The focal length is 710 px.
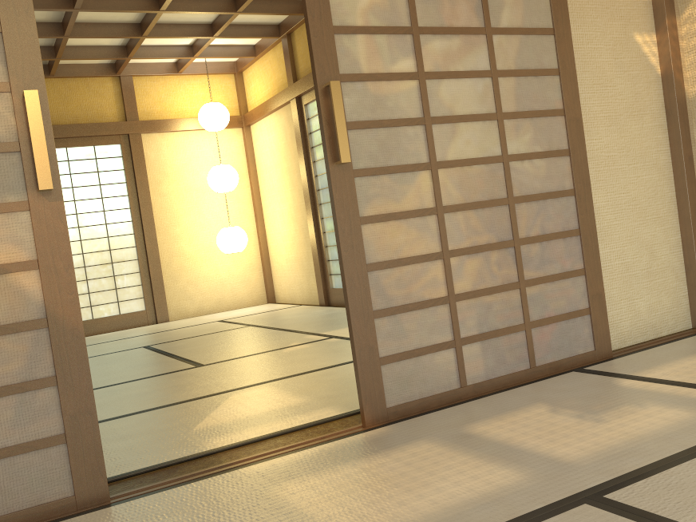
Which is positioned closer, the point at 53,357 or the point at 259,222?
the point at 53,357

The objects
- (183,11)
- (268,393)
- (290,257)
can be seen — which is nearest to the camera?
(268,393)

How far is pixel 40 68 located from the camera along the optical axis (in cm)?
215

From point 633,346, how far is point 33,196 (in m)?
2.71

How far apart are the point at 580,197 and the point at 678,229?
813 mm

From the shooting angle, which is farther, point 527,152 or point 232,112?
point 232,112

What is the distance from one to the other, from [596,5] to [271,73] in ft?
16.7

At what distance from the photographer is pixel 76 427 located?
217 cm

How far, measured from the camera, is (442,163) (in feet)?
9.40

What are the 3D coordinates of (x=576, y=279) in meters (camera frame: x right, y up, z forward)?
(1.03, -0.08, 3.20)

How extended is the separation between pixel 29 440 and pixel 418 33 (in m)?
2.03

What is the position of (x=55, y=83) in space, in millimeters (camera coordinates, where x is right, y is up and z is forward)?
(-3254, 1975, 7810)

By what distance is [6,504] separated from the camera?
2.08 m

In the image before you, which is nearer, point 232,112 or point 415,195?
point 415,195

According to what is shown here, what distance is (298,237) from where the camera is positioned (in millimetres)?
8023

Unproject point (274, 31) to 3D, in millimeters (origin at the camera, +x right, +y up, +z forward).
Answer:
(-776, 2437, 7506)

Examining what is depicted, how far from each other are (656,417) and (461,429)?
63 centimetres

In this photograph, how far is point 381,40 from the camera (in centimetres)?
275

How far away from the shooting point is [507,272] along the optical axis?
9.87ft

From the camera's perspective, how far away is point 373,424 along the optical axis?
267 cm

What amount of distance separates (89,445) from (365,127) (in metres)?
1.48

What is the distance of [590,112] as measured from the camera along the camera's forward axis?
3.41 m

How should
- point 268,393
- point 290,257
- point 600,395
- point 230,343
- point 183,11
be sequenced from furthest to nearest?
point 290,257, point 183,11, point 230,343, point 268,393, point 600,395
